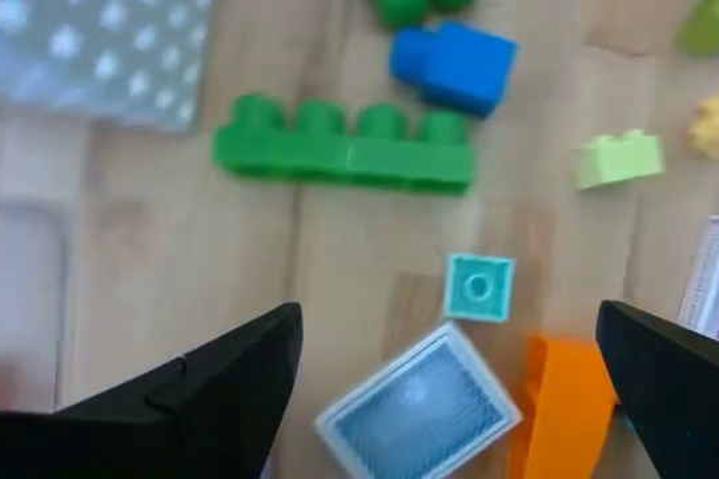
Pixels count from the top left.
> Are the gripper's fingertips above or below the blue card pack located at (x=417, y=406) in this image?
Above.
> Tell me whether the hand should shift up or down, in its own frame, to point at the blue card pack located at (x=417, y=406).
Down.
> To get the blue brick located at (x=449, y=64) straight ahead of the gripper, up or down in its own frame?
Up.
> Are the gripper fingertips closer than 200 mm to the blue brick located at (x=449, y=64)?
Yes.
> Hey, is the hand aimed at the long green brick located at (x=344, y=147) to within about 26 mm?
No.
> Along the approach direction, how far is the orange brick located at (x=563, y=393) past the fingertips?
77 mm.
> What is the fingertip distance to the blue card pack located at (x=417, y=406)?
132 mm.
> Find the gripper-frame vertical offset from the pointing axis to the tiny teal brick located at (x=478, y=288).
41 mm down.
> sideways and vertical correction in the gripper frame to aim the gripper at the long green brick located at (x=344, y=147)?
44 mm left, 28 mm up.
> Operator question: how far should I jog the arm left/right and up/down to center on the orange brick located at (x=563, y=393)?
63 mm right, 86 mm down.
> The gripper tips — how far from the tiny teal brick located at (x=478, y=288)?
114 mm.
